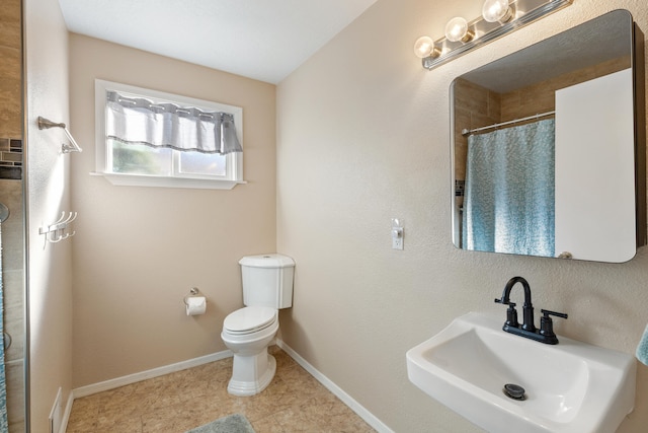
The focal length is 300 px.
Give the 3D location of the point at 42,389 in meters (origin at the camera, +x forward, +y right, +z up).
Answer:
(1.32, -1.26, -0.77)

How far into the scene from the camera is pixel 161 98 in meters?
2.32

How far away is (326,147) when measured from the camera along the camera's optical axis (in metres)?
2.15

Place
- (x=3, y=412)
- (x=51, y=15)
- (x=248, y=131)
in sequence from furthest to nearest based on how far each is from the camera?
(x=248, y=131), (x=51, y=15), (x=3, y=412)

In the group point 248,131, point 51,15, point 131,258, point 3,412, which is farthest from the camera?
point 248,131

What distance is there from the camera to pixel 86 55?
2.05m

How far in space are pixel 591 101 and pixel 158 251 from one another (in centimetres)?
262

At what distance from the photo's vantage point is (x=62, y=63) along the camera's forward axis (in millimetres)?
1776

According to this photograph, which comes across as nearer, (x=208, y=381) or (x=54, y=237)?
(x=54, y=237)

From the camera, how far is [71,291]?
2.03 m

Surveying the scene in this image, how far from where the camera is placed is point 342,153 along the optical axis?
6.56 ft

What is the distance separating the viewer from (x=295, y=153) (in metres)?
2.54

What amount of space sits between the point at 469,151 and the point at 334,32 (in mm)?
1341

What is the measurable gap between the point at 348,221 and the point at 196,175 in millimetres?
1394

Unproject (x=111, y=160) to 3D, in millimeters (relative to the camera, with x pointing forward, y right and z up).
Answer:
(2188, -1566, 411)

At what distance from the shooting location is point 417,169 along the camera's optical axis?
1.50m

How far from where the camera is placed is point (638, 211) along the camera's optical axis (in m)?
0.86

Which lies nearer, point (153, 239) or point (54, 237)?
point (54, 237)

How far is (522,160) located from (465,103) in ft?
1.18

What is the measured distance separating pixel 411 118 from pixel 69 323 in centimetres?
252

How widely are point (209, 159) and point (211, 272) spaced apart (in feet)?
3.16

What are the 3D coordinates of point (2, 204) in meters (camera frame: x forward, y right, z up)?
(1.06, -1.15, 0.04)

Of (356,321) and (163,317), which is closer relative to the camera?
(356,321)
